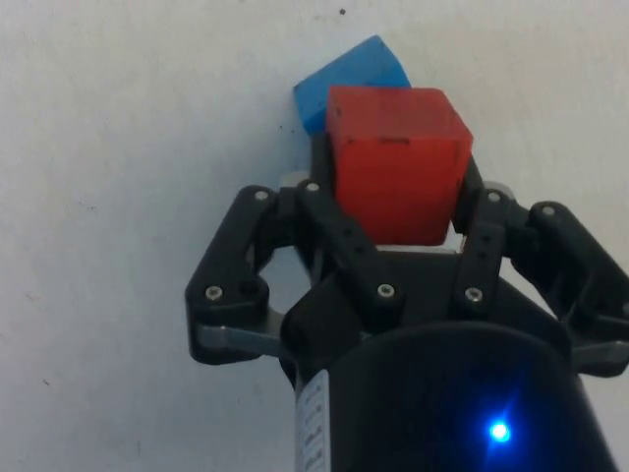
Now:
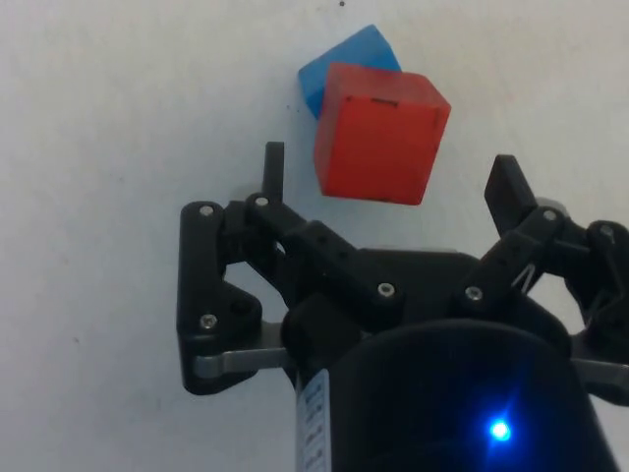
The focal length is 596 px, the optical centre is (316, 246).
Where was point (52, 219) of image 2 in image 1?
[16, 251]
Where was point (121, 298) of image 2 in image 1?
[96, 334]
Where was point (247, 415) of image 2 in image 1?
[236, 452]
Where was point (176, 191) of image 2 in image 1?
[156, 218]
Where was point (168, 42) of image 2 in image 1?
[145, 55]
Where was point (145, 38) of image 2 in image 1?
[119, 50]
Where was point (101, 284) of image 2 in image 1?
[74, 320]
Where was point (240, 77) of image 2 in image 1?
[227, 93]
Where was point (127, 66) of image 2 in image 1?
[98, 81]
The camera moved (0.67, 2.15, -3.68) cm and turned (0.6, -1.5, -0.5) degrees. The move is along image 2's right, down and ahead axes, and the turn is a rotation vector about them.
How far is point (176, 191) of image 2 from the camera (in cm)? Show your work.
Same point in image 1: (156, 218)
Lens distortion: small
With the camera's turn undone = (156, 218) rotated by (-0.6, 1.5, 0.5) degrees = (173, 223)
Parallax in y = 223 - 191 = 32 px
Pixels from centre = 223 - 246 = -23 px
Depth = (focal length * move down - pixels from centre * move ahead) / parallax = (596 * 2.15 - (-23) * (-3.68)) / 32 = (1281.4 - 84.64) / 32 = 1196.76 / 32 = 37.4 cm
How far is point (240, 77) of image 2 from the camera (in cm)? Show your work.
Same point in image 1: (227, 93)
Lens distortion: small
With the camera's turn undone = (227, 93) rotated by (-0.6, 1.5, 0.5) degrees = (244, 99)
Parallax in y = 99 - 77 = 22 px
Pixels from centre = 99 - 246 = -147 px
Depth = (focal length * move down - pixels from centre * move ahead) / parallax = (596 * 2.15 - (-147) * (-3.68)) / 22 = (1281.4 - 540.96) / 22 = 740.44 / 22 = 33.7 cm
